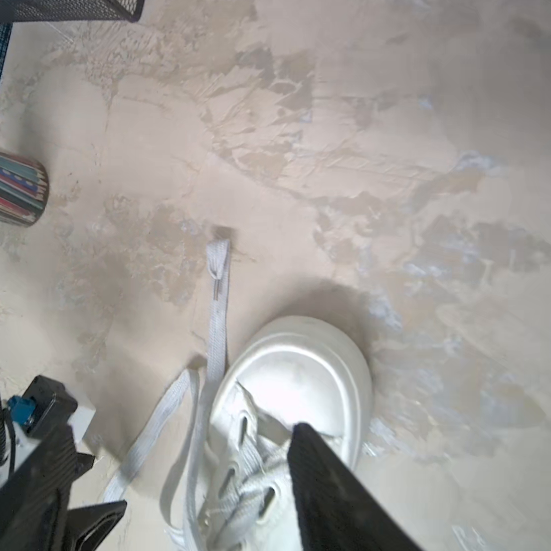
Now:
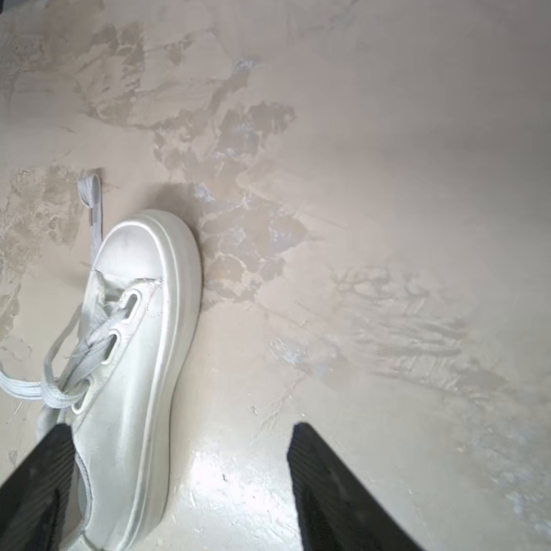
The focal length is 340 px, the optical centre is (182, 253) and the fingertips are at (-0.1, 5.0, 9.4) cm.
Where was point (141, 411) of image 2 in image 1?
out of view
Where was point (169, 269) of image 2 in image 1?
[351, 424]
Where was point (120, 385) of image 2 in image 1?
out of view
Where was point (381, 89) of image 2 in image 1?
out of view
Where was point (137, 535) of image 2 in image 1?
out of view
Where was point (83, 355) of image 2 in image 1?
[234, 510]
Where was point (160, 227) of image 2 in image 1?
[342, 366]
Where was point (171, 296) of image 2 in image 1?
[348, 455]
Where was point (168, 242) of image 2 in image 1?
[354, 390]
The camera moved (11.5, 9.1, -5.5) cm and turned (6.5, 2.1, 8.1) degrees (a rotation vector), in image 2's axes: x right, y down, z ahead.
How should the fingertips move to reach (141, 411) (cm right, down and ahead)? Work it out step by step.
Same point in image 1: out of view, so can't triangulate
Estimated depth ≈ 23.7 cm
Right of the camera ≈ -2.9 cm
Down from the camera ≈ 10.3 cm
From the fingertips = (right, down, depth) - fingertips = (-2.9, 10.3, 23.7) - (-0.1, 5.0, 9.4) = (-2.8, 5.3, 14.3) cm
Would closing now pinch that exact spot? no
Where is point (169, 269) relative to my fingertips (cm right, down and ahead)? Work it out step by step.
Same point in image 1: (351, 424)
Lens distortion: small
Without the rotation = (351, 424) rotated by (-6.5, -2.1, -8.1) degrees = (372, 445)
Disparity in x = 372 - 169 = 203 px
Pixels from centre = 372 - 182 = 190 px
Depth = (focal length · move right - pixels from centre · move ahead) / disparity = (340 · 11.5 - 190 · (-5.5)) / 203 = (3910 - (-1045)) / 203 = 4955 / 203 = 24.4 cm
Right of the camera ≈ -0.9 cm
Down from the camera ≈ 1.0 cm
From the fingertips = (right, down, depth) - fingertips = (-0.9, 1.0, 24.4) - (-0.1, 5.0, 9.4) = (-0.8, -4.0, 15.0) cm
Would closing now pinch that exact spot? no
